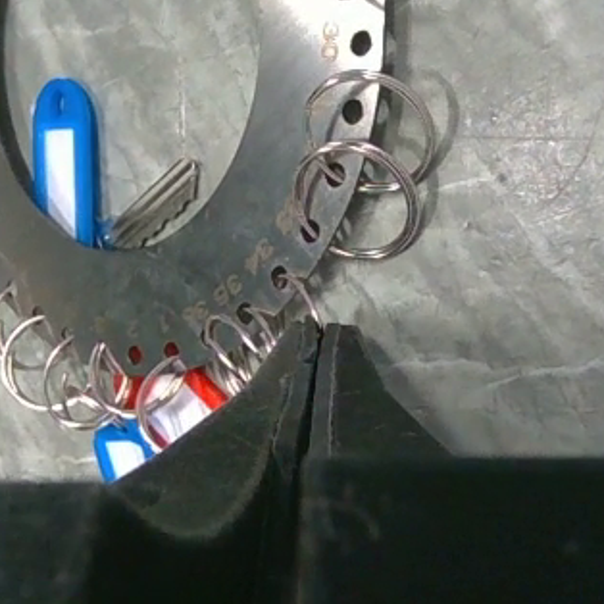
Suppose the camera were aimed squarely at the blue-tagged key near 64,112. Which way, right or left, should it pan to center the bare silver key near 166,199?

right

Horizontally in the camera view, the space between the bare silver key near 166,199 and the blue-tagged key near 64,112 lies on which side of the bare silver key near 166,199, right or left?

left

